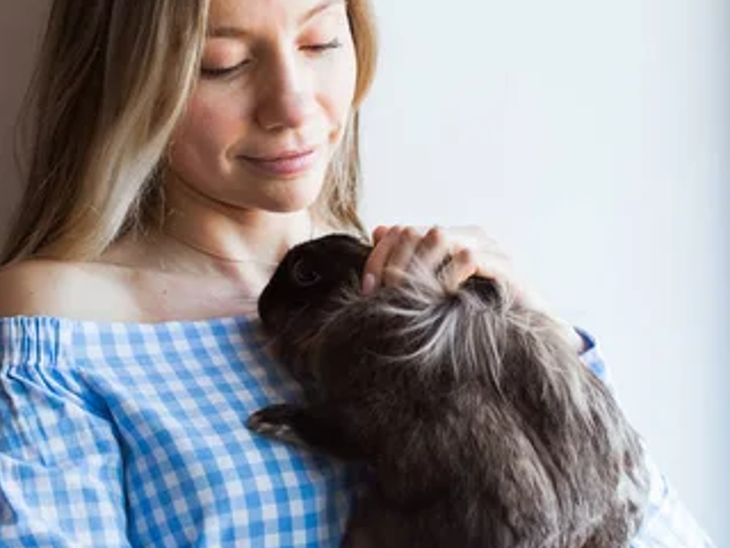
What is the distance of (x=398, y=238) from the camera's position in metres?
1.37

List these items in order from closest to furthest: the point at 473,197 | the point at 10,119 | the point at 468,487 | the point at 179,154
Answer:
1. the point at 468,487
2. the point at 179,154
3. the point at 473,197
4. the point at 10,119

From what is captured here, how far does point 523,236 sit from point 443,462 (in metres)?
0.73

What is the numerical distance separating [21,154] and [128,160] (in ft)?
2.72

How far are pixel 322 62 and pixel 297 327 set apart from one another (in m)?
0.25

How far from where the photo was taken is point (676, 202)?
6.40 ft

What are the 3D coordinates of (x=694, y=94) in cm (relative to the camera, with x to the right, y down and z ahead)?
(42, -23, 195)

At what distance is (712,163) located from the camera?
1961mm

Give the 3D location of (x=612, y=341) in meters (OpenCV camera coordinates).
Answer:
(0.31, 0.08, 1.94)

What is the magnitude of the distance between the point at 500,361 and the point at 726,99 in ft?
2.72

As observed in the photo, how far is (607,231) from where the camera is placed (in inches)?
76.2

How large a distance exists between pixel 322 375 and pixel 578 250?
688 mm

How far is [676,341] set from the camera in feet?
6.43

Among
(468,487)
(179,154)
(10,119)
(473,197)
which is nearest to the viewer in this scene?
(468,487)

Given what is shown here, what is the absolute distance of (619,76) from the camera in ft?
6.33

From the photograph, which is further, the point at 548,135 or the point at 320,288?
the point at 548,135

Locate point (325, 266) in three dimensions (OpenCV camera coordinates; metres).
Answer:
(-0.04, -0.01, 1.40)

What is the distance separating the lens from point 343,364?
4.27 feet

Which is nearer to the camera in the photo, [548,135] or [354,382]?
[354,382]

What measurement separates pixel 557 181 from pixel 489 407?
72 centimetres

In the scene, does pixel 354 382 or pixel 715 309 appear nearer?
pixel 354 382

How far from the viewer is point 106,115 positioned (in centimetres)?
138

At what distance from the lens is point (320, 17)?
142 cm
